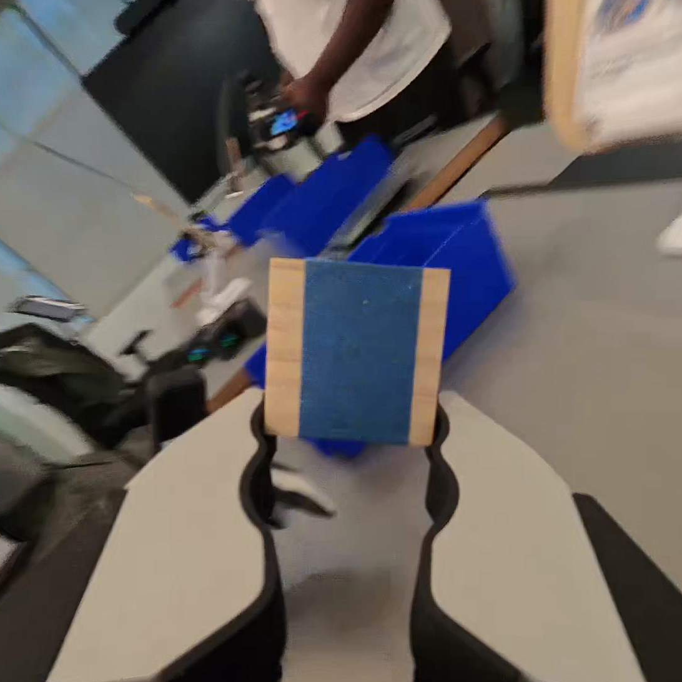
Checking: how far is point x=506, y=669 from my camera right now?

5.6 centimeters

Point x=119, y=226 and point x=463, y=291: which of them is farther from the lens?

point x=119, y=226

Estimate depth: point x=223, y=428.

10.7 centimeters

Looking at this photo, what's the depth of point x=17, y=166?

467.3 centimeters

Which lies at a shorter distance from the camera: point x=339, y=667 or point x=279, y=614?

point x=279, y=614

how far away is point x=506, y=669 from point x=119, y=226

540.4 centimeters

